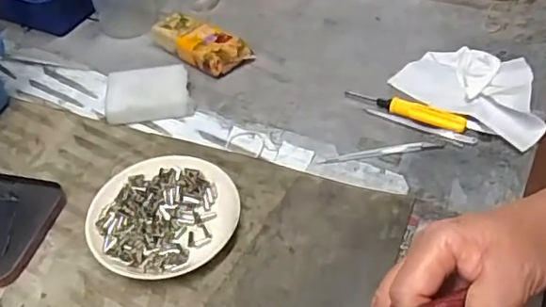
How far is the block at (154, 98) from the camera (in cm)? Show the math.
Opposite edges: (105, 100), (188, 90)
Physical size parallel to the image plane ~ 8.6 cm
Size in the image = sqrt((188 - 105)**2 + (100 - 90)**2) = 84 px
Focal length ~ 570 px
Distance = focal length * physical size / size in the image = 570 * 8.6 / 84 = 58.4 cm
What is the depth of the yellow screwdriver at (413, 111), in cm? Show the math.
Opposite edges: (346, 91), (466, 127)
Physical size parallel to the image plane ~ 11.7 cm
Size in the image = sqrt((466 - 346)**2 + (127 - 91)**2) = 125 px
Distance = focal length * physical size / size in the image = 570 * 11.7 / 125 = 53.4 cm
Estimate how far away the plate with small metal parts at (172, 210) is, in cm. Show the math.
Opposite edges: (86, 215), (240, 215)
Physical size parallel to the image plane ~ 12.6 cm
Size in the image = 240 - 86 = 154 px
Distance = focal length * physical size / size in the image = 570 * 12.6 / 154 = 46.6 cm
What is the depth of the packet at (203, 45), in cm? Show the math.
Opposite edges: (159, 21), (240, 64)
Physical size parallel to the image plane ~ 10.2 cm
Size in the image = sqrt((240 - 159)**2 + (64 - 21)**2) = 92 px
Distance = focal length * physical size / size in the image = 570 * 10.2 / 92 = 63.2 cm
